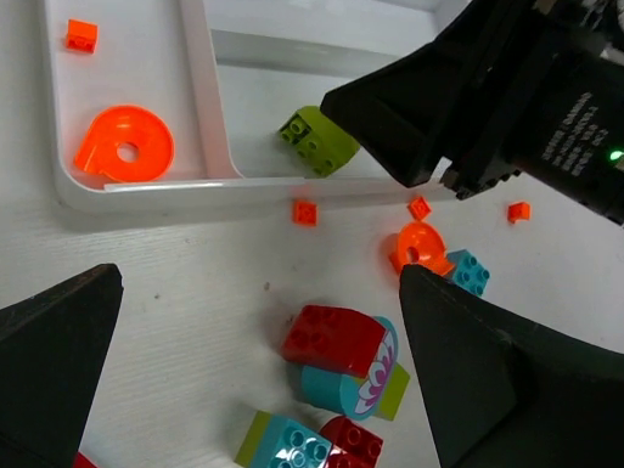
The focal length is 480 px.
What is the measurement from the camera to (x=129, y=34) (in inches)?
11.42

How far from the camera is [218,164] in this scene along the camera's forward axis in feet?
0.916

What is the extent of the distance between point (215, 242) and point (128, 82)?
0.112 meters

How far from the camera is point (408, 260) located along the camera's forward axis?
36.0cm

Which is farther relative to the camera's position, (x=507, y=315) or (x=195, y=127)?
(x=195, y=127)

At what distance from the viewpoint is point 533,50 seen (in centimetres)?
19.0

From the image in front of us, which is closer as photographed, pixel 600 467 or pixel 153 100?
pixel 600 467

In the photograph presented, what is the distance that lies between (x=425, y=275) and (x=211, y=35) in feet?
0.697

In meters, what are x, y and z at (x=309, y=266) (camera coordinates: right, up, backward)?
(-0.002, -0.022, -0.324)

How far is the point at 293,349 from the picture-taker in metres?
0.278

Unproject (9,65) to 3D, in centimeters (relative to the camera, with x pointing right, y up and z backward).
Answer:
(-16.8, 9.4, -25.1)

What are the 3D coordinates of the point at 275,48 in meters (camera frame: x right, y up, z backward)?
(-0.025, 0.127, -0.321)

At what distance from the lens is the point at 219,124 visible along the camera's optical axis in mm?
274

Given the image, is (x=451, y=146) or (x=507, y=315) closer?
(x=507, y=315)

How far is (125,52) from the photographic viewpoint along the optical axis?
286 mm

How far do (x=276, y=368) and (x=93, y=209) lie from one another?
144mm

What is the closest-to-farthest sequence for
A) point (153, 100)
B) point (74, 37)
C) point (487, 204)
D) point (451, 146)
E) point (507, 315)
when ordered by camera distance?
point (507, 315) → point (451, 146) → point (74, 37) → point (153, 100) → point (487, 204)

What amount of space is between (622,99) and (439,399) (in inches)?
5.70

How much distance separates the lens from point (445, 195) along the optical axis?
0.409m

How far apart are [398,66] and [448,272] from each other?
7.59 inches

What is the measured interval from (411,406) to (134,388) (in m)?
0.193

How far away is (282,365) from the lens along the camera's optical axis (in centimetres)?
29.7

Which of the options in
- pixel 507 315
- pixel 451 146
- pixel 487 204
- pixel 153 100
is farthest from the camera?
pixel 487 204
